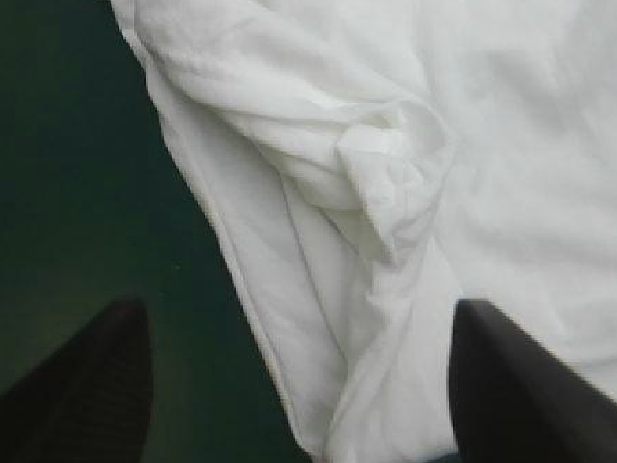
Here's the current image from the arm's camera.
Query: Is pixel (142, 323) at a shallower depth than pixel (276, 291)? Answer in JSON.
Result: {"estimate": true}
Query: Estimate the camera's range to pixel (0, 125). I need it in meters. Answer in JSON.
Result: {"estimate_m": 0.295}
Query: Can you tell how far pixel (312, 57) is from the camera, in meters? Answer in JSON.
Result: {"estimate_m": 0.267}
Query: What is the distance between pixel (142, 323) and pixel (247, 43), measured point to point, in meters? Answer in JSON.
Result: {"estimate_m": 0.173}
Query: how far pixel (172, 275) from pixel (0, 125)
I need it in meters. Answer in JSON.
Result: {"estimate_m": 0.100}
Query: how far is it pixel (312, 57) to pixel (447, 90)
I need it in meters. Answer in JSON.
Result: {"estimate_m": 0.059}
